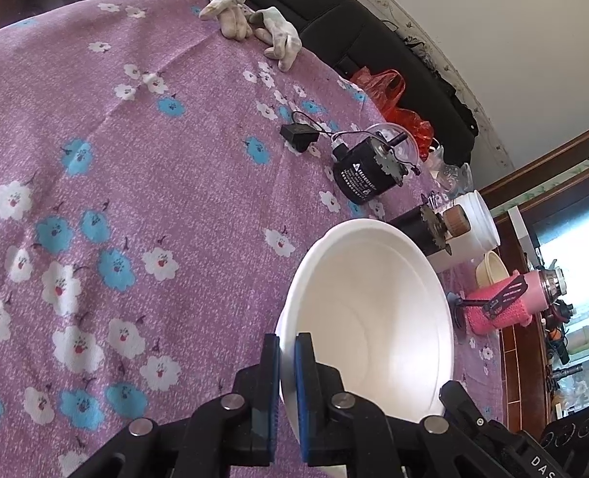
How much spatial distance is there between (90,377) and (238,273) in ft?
0.359

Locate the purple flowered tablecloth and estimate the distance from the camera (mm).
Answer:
(94, 180), 144 mm

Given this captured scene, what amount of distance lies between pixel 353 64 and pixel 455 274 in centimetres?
103.0

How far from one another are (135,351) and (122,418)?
0.035 metres

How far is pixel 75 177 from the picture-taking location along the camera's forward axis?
136 millimetres

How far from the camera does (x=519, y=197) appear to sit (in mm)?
1334

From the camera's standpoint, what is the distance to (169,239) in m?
0.164

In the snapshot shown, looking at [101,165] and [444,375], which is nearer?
[101,165]

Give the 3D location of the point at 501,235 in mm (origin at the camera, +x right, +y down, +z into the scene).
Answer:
(1018, -39, 1207)

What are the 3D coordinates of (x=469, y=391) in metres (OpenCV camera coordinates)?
(0.266, 0.221, 0.345)

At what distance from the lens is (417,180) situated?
48.3 centimetres

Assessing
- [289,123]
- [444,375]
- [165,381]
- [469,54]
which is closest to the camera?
[165,381]

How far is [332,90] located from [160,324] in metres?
0.417

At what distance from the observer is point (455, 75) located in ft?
4.095

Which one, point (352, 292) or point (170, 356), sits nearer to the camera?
point (170, 356)

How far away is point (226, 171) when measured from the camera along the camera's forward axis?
8.50 inches

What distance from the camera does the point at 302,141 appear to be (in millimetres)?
286

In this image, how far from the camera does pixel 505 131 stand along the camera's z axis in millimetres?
1379
